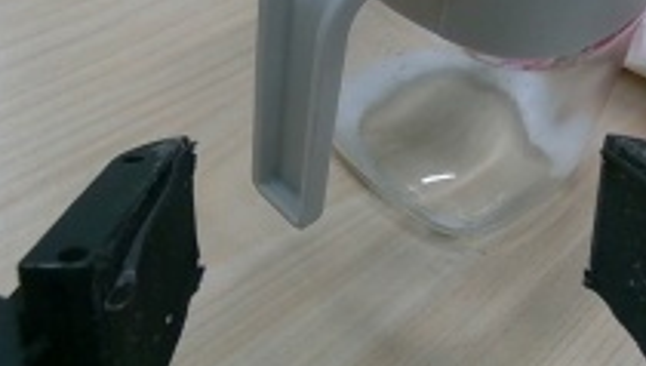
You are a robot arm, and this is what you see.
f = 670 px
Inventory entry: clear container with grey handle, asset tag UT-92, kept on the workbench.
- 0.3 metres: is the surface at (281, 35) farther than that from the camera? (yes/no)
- No.
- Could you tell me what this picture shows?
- A clear container with a grey upper part and handle stands on a light wood-grain surface, with two black gripper fingers at the sides of the view.
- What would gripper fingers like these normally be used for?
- Grasping and holding objects
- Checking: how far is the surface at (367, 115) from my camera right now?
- Approximately 0.232 metres.
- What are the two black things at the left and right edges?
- Gripper fingers
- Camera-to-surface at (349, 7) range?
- Approximately 0.129 metres.
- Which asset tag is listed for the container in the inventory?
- The listed asset tag is UT-92.
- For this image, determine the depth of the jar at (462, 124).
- Approximately 0.231 metres.
